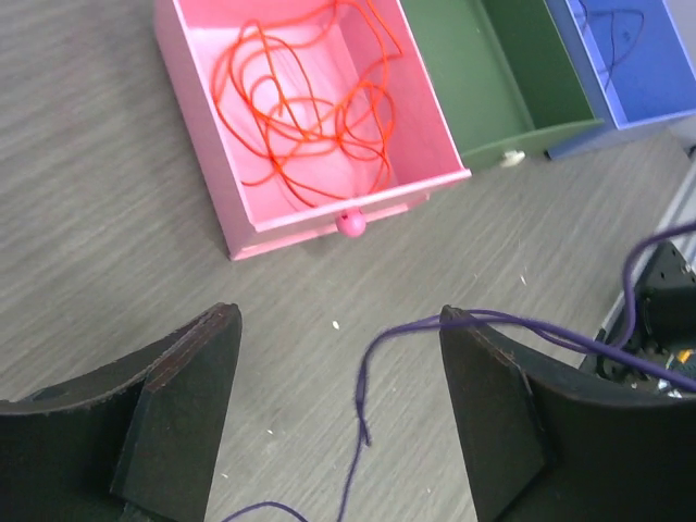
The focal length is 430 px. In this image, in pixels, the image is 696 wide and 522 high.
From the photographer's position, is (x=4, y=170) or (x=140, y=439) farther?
(x=4, y=170)

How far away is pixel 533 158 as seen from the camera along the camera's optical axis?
41.9 cm

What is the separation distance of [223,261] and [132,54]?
0.486ft

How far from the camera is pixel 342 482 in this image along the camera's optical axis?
0.27 m

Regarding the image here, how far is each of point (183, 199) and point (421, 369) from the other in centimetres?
20.4

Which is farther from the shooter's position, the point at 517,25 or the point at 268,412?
the point at 517,25

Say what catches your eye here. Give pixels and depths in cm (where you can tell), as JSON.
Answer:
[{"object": "green drawer", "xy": [468, 76], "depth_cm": 40.3}, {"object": "purple cable", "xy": [477, 315]}, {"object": "red cable", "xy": [306, 120]}, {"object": "blue drawer", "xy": [642, 76], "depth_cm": 47.2}, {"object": "thin dark cable", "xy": [616, 27]}, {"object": "pink drawer", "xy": [306, 235]}]

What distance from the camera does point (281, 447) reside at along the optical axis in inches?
10.36

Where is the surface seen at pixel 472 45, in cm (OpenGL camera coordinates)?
(12.1, 21.4, -41.5)

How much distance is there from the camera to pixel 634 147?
501 mm

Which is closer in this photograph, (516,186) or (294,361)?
(294,361)

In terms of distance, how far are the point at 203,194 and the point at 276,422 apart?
153 mm

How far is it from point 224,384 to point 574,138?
39.3cm

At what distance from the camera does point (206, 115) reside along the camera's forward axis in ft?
0.75

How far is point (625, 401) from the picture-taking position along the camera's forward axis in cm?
5.7

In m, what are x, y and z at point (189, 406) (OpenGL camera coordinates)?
(-0.038, -0.034, -0.100)

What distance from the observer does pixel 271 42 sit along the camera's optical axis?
0.32m

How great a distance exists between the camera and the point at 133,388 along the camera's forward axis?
0.08m
